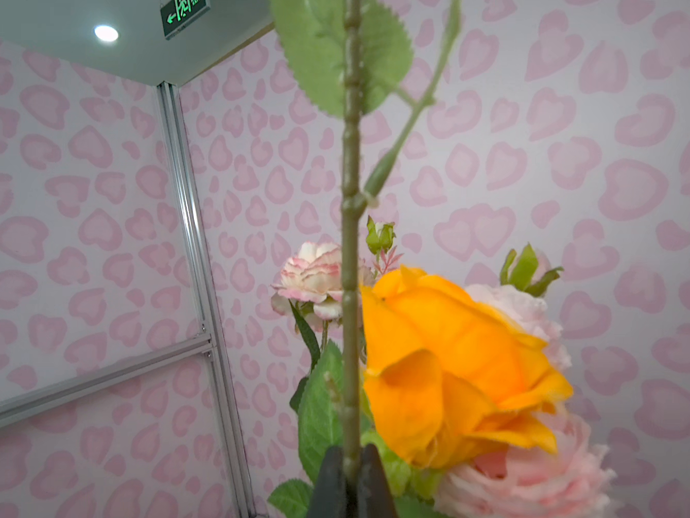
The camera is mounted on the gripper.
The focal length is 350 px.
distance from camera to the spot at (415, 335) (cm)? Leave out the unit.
9.6
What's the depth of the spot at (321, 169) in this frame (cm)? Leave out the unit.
66.1
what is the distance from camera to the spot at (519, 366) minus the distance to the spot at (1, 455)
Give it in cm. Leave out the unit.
-40.1
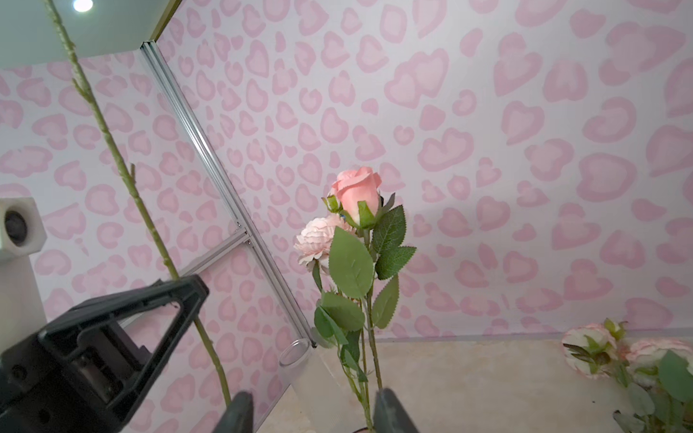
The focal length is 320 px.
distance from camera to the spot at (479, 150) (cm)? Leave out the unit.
59.5
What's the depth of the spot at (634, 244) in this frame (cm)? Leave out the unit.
54.5
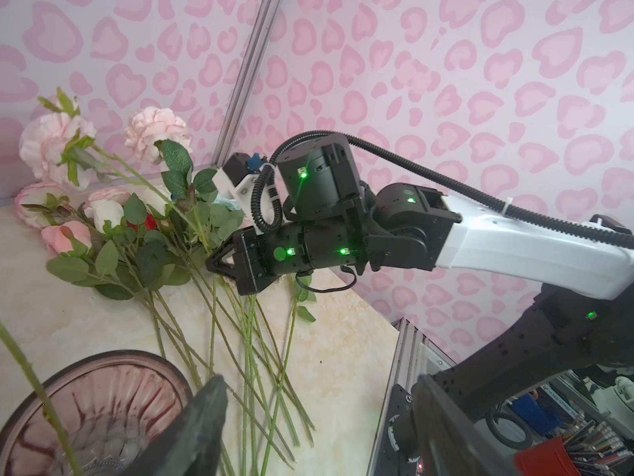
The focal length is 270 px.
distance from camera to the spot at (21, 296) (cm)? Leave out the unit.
36.2
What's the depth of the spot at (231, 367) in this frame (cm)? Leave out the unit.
43.6
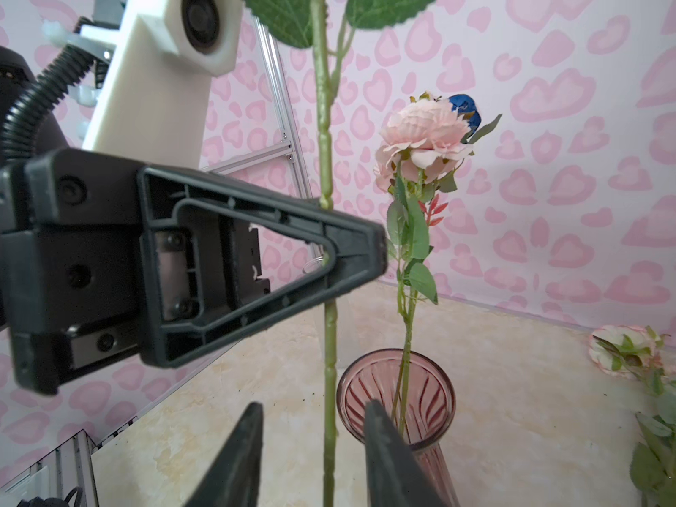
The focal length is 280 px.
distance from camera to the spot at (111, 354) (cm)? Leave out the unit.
8.9
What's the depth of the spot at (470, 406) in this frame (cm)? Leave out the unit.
45.6
